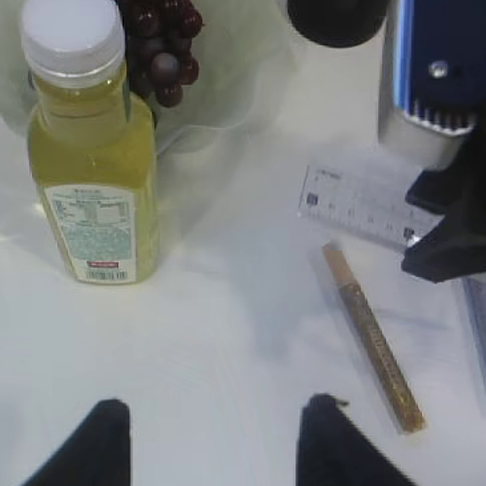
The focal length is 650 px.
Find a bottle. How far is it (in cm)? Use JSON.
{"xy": [91, 132], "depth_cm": 29.2}
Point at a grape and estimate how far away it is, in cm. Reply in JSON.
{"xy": [168, 96], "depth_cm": 43.8}
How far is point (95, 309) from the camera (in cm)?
42.0
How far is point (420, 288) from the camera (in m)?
0.44
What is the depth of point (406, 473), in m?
0.39
